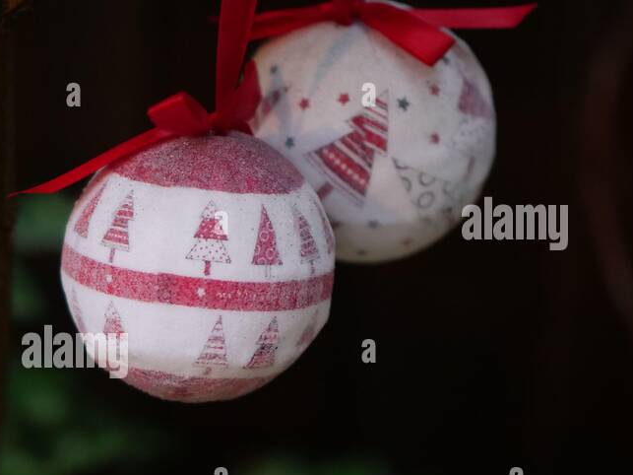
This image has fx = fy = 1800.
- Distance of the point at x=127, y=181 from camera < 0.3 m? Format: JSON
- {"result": false}
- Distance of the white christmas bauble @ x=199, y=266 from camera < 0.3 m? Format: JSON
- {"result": false}
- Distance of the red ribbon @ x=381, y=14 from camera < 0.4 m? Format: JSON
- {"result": false}
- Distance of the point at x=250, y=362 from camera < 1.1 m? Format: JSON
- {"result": true}
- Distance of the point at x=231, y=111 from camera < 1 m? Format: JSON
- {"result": true}
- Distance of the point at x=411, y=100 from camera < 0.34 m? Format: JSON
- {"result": false}
